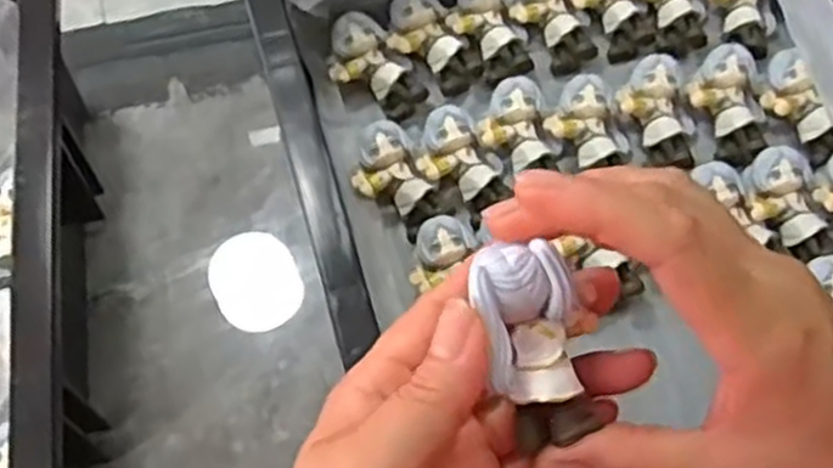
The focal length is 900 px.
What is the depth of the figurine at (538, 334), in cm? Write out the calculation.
Endpoints: (508, 242), (564, 445)
True size ≈ 6.3 cm
Size in the image = √((564 − 508)² + (445 − 242)²) = 211 px
Depth = focal length × true size / size in the image = 900 × 6.3 / 211 = 26.9 cm
